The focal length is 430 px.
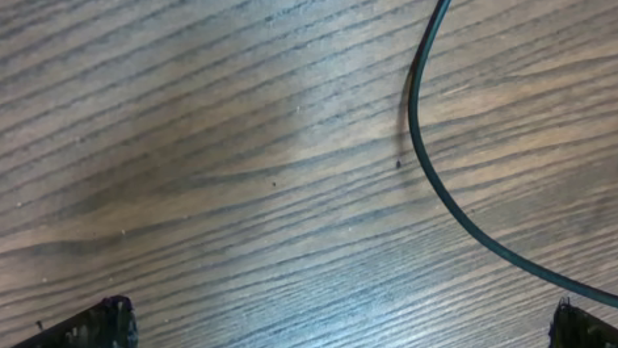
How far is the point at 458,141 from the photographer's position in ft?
0.60

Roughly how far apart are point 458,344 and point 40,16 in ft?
0.73

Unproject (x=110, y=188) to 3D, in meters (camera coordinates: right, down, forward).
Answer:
(-0.075, 0.006, 0.171)

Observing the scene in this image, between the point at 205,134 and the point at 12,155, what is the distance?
68 millimetres

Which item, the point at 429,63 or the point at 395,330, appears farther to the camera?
the point at 395,330

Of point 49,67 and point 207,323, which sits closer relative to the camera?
point 49,67

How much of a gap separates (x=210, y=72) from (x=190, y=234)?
0.07 meters

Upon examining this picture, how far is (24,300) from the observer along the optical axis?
177 millimetres

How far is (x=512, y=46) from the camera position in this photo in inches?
6.98

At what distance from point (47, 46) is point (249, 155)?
0.08 meters

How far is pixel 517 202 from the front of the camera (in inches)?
7.61

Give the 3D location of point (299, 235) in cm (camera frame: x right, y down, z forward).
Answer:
(-0.3, 2.6, 18.4)

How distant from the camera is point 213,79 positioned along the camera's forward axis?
6.58 inches

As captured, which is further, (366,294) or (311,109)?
(366,294)

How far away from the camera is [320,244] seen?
7.33 inches

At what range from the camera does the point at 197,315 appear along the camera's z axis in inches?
7.34

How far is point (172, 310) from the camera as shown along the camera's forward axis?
18.4 cm

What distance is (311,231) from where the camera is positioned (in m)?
0.18

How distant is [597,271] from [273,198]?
0.563 ft

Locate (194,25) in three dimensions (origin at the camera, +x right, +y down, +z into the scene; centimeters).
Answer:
(-4.2, -5.5, 16.3)

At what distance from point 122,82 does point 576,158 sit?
0.657 feet
